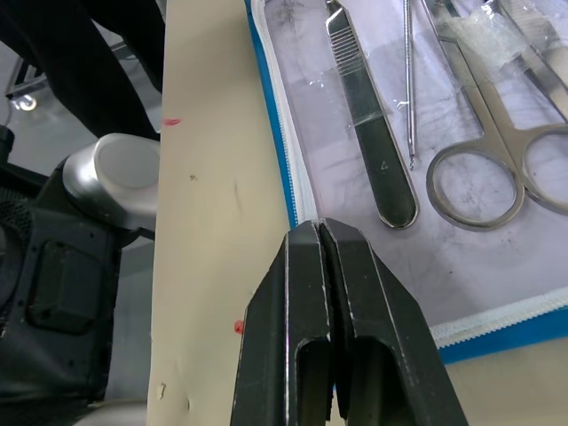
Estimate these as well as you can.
Prompt: Which is further off, the point at x=12, y=285 or the point at x=472, y=28? Reply in plain English.
Response: The more distant is the point at x=12, y=285.

Prompt: Relative to the camera, is the point at x=69, y=196 nearer than the flat-handled scalpel near x=373, y=151? Write 1 for yes and 0 for no.
Response: 0

Prompt: Checking: how far is the point at x=384, y=151 from my camera right now? No need to be exact. Reply in plain English.
Response: Looks like 11 cm.

